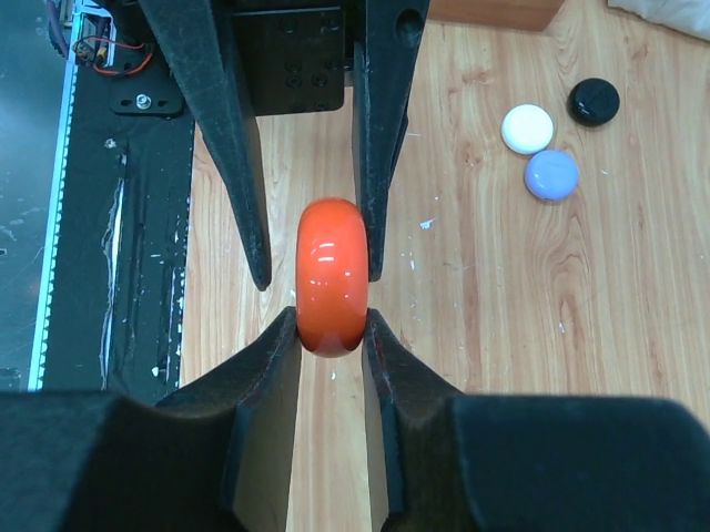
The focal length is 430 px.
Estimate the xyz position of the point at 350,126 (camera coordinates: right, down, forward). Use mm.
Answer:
(-2, -136, 429)

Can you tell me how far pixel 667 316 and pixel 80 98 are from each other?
0.608 m

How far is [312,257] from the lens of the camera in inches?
4.78

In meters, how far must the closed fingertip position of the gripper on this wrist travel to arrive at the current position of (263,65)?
0.096

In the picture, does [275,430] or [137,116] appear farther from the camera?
[137,116]

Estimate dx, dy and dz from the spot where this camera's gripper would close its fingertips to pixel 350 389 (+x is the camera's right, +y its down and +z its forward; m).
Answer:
(0.005, 0.094, 0.238)

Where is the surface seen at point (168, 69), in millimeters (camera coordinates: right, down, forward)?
(-181, -191, 421)

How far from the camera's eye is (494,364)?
396mm

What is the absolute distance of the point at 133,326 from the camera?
38.7cm

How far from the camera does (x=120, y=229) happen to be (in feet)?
1.310

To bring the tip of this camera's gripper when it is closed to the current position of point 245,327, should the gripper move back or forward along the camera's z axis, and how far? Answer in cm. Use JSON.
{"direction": "forward", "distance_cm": 24.3}

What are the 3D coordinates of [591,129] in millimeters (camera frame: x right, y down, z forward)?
(247, -138, 439)

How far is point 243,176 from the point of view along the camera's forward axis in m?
0.133

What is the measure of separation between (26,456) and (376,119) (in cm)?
11.8

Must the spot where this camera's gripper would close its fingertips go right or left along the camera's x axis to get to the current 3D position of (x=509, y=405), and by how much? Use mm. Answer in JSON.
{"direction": "right", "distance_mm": 19}

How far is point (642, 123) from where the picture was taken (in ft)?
1.452

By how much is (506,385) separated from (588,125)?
274mm

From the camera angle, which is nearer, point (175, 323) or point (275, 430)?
point (275, 430)

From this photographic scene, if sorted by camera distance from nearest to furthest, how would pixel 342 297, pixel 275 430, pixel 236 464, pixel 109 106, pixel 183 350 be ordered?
pixel 236 464
pixel 275 430
pixel 342 297
pixel 183 350
pixel 109 106

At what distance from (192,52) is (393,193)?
1.029 ft

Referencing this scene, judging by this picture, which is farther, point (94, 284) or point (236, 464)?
point (94, 284)

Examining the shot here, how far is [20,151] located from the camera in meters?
0.408

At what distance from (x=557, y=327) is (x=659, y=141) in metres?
0.227

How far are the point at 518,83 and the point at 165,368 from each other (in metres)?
0.444

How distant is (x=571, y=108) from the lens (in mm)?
433

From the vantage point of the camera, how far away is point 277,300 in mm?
397

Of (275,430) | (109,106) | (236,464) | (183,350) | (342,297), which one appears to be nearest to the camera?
(236,464)
